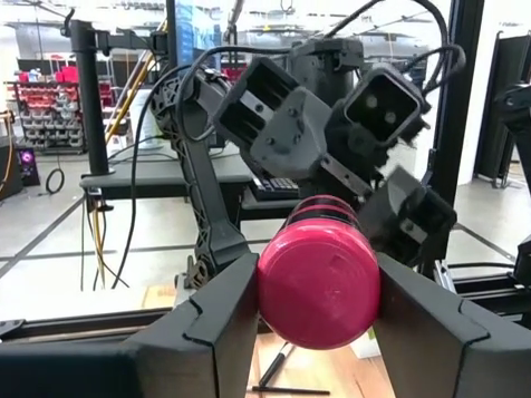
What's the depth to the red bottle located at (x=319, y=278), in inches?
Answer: 3.5
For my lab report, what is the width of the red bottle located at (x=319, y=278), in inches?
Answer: 1.2
